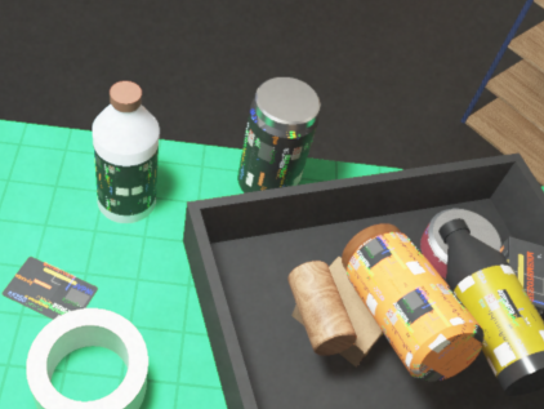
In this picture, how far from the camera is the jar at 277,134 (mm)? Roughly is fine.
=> 731
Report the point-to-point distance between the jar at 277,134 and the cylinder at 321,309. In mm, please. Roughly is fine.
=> 186
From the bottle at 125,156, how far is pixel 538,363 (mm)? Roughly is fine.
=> 429
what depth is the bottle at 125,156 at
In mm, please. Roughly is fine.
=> 691
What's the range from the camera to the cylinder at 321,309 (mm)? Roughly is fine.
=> 673
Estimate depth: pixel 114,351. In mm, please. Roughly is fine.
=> 692
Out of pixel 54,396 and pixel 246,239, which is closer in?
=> pixel 54,396
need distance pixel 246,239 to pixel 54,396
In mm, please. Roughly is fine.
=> 281
